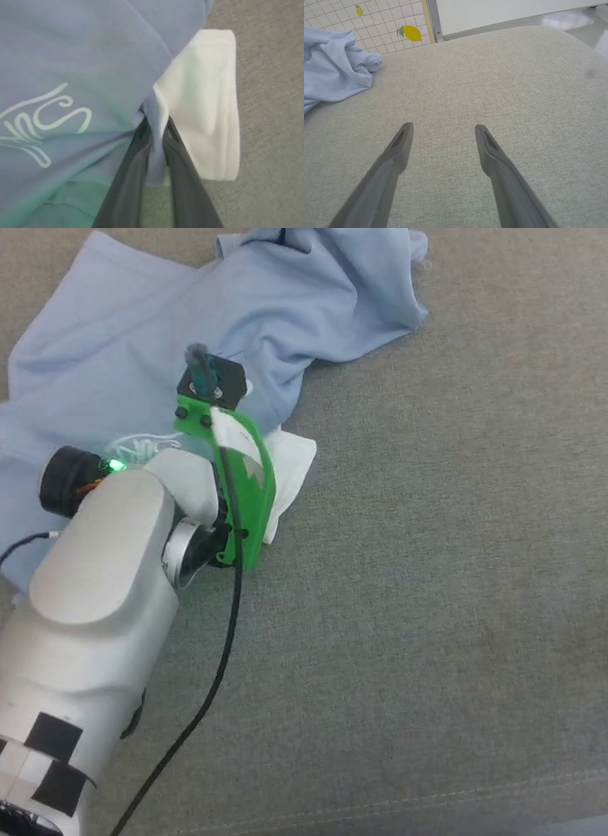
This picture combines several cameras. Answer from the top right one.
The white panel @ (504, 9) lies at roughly 37.8 in from the camera.
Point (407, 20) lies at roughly 28.8 in from the camera.
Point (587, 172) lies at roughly 6.6 in from the camera.
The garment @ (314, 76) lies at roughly 9.5 in from the camera.
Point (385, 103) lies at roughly 9.5 in from the camera.
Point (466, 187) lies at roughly 6.4 in from the camera.
